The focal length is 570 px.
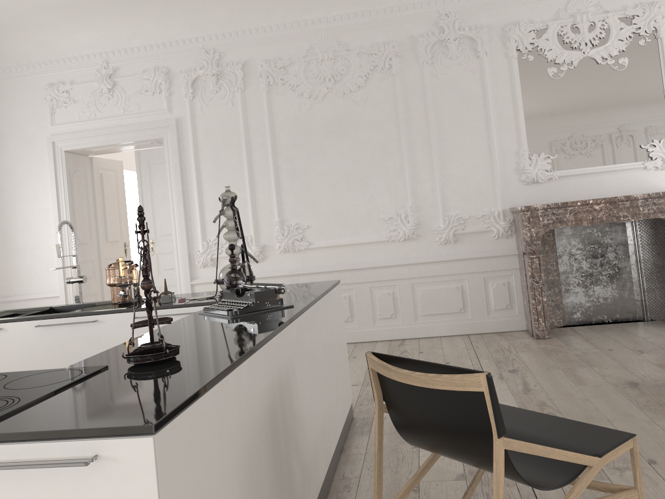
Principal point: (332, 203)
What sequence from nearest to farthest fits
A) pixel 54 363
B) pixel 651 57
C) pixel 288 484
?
1. pixel 288 484
2. pixel 54 363
3. pixel 651 57

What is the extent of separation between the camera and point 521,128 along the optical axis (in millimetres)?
5793

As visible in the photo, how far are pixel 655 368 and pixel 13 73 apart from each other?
7.06 metres

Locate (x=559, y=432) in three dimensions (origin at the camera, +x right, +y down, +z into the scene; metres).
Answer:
(0.83, 0.84, 2.10)

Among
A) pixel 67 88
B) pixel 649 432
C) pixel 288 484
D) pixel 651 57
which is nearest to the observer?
pixel 288 484

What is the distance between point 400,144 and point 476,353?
2.23m

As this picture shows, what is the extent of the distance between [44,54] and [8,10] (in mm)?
679

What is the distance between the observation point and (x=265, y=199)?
6.20 metres

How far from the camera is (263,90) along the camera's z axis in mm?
6200

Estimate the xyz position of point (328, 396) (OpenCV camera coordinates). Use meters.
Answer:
(-0.02, 0.98, 2.92)

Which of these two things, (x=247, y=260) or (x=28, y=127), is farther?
(x=28, y=127)

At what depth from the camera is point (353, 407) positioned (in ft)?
12.8

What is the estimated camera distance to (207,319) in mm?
2496

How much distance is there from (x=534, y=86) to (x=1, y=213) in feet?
20.0

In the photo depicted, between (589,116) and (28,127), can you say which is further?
(28,127)

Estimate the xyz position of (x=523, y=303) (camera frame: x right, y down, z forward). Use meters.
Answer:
(1.91, 1.01, 5.77)

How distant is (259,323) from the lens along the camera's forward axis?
224 cm

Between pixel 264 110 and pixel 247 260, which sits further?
pixel 264 110

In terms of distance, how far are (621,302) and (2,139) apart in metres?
7.03

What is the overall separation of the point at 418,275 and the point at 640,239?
2.20 meters

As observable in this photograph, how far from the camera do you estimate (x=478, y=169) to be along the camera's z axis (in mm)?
5873

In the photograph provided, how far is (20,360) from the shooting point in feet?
11.1

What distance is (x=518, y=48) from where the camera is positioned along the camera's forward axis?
229 inches
